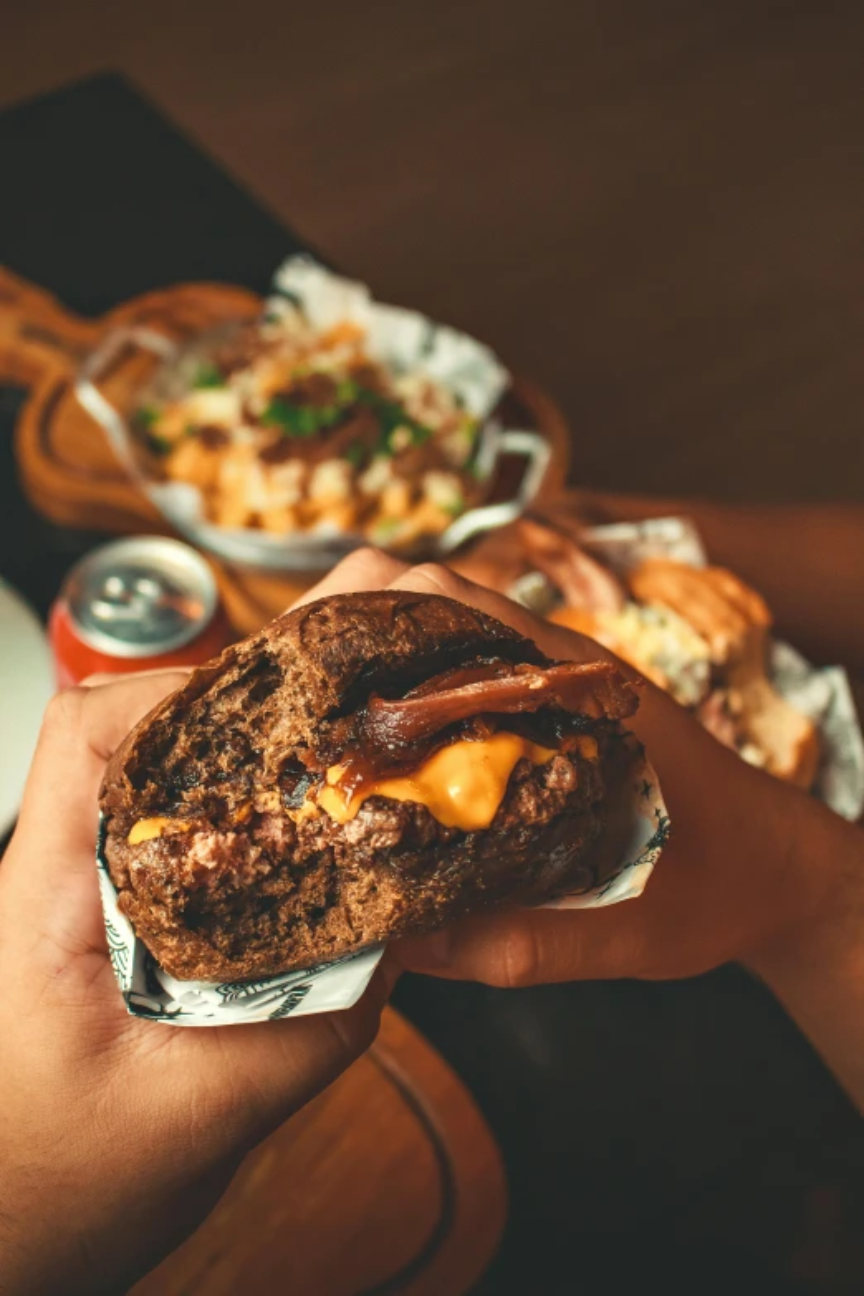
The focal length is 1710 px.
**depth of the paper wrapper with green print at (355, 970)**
about 406 mm

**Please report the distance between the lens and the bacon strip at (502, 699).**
about 385 mm

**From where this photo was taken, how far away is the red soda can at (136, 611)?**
about 579 mm

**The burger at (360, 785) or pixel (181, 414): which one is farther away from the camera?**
pixel (181, 414)

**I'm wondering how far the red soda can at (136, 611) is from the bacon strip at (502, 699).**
about 227 mm

